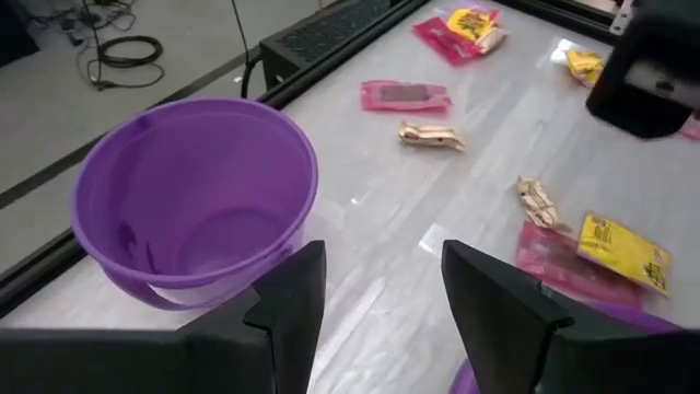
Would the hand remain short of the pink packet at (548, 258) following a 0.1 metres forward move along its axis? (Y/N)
Y
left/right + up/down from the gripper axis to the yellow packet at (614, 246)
0.236 metres right / 0.099 metres down
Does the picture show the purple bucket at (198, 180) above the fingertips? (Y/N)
Y
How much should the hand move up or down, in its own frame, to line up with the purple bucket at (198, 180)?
0.029 metres down
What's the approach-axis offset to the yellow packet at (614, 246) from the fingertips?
about 0.201 metres
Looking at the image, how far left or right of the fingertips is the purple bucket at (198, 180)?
0.140 metres left
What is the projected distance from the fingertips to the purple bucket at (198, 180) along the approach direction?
about 0.187 metres
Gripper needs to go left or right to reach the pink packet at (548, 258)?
right
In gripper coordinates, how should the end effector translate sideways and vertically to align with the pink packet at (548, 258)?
0.172 metres right / 0.108 metres down
